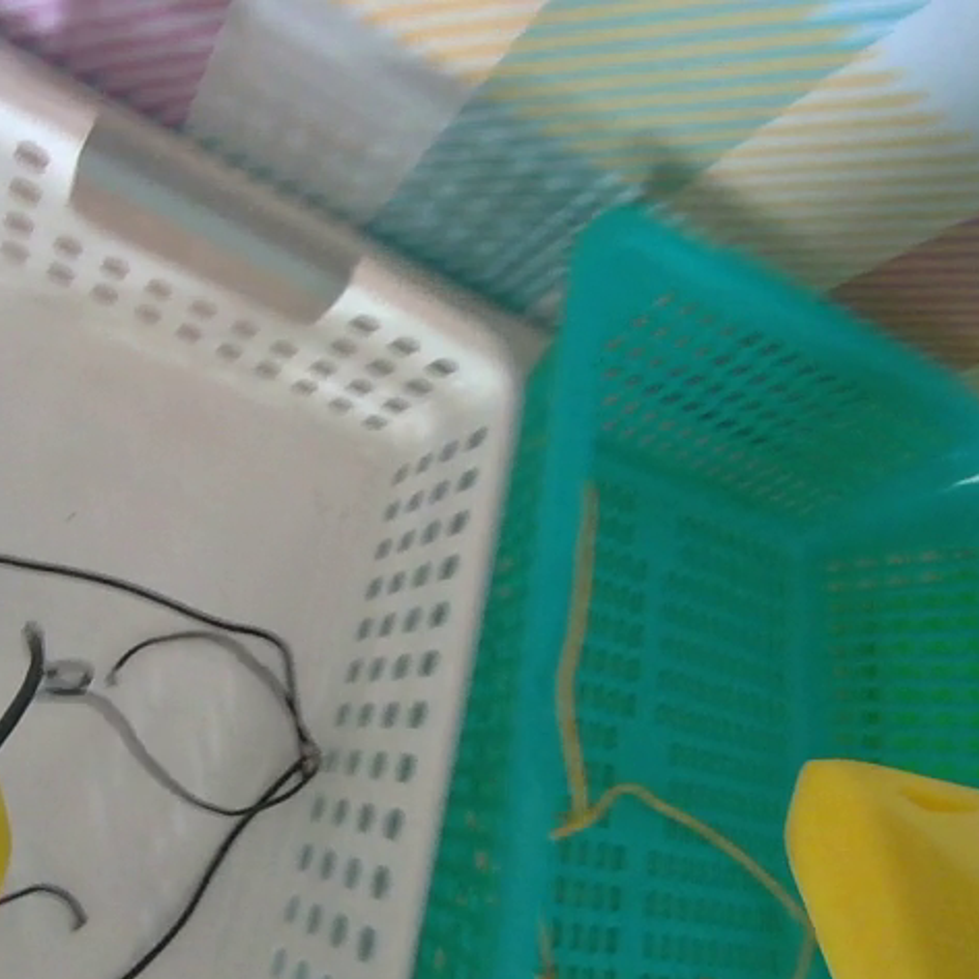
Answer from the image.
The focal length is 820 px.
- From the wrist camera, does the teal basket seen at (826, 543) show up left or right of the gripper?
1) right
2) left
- 1
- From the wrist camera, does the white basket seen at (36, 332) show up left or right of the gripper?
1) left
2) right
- 1
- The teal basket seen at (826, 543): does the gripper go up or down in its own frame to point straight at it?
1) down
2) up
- 1
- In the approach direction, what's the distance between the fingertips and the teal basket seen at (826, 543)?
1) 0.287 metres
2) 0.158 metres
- 1
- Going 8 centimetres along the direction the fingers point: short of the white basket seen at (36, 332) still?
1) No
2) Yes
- 2
